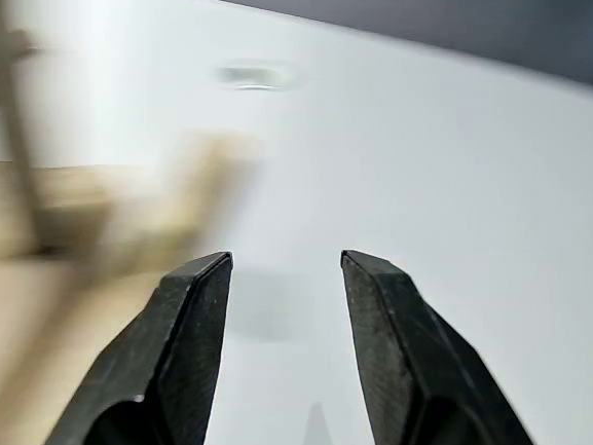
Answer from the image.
- Estimate the real-world distance between pixel (145, 328) and pixel (242, 97). Report lengths in centimetres. Roughly is fine. Spell it out.
- twenty-seven centimetres
- Find the difference in distance from the camera, pixel (254, 79) versus pixel (437, 330). Report lengths in centimetres. Roughly is fine. Spell it out.
- twenty-five centimetres
- Estimate, in the real 3D scene, the distance from pixel (437, 330) to pixel (211, 266). Report lengths in centimetres. Roughly is fine. Spell it out.
- five centimetres
- Tell me how far it is between pixel (188, 443) and pixel (254, 79). Report lengths in centimetres. Roughly is fine. Spell it out.
- thirty-one centimetres
- How far off is pixel (188, 443) from whoever took this picture, in centimetres? Roughly is fine. Spell it out.
- six centimetres
